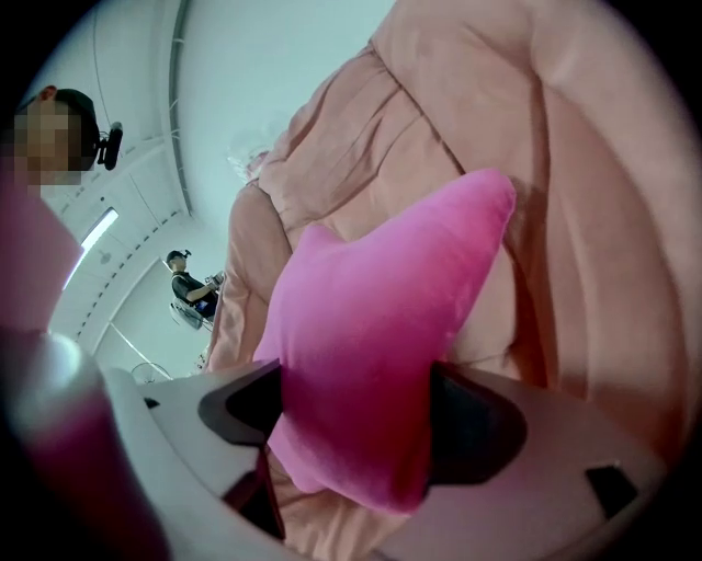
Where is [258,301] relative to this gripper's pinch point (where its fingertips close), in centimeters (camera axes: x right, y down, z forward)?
(-19.3, -0.9, 20.8)

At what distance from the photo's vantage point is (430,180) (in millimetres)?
167

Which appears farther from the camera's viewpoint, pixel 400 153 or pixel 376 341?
pixel 400 153

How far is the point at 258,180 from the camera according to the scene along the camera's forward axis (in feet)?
1.241

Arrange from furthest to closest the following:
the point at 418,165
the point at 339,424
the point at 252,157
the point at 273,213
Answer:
1. the point at 252,157
2. the point at 273,213
3. the point at 418,165
4. the point at 339,424

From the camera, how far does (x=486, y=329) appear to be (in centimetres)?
14.0

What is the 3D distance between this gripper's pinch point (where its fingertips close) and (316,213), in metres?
0.273

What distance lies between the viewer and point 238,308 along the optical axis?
29.5cm

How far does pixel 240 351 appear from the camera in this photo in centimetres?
25.3

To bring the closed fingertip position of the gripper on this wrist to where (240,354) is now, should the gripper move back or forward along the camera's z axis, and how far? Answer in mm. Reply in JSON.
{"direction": "forward", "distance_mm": 144}

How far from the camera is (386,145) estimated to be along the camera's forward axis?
0.624ft

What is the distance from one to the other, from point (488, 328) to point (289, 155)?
0.404 meters

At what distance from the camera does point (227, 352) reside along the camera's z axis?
247mm

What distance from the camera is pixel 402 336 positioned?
0.073 metres

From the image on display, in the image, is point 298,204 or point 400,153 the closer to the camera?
point 400,153

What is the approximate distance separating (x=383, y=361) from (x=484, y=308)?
137 mm

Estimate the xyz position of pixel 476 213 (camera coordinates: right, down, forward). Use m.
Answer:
(0.076, -0.043, 0.087)

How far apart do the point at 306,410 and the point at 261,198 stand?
0.447 metres

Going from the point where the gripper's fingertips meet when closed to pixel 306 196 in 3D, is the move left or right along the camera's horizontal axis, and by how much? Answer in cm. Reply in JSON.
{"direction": "left", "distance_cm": 8.3}

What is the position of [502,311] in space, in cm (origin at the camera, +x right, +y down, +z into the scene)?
(14.6, 3.1, 13.0)

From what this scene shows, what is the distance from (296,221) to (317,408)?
329 millimetres

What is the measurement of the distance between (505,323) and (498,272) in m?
0.052

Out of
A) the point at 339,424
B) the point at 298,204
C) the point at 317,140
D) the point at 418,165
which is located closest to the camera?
the point at 339,424

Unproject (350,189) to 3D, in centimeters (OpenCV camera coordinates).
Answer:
(-0.7, -15.2, 25.4)

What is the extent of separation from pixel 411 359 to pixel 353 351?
28mm

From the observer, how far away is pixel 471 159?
121mm

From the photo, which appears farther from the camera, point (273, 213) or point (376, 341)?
point (273, 213)
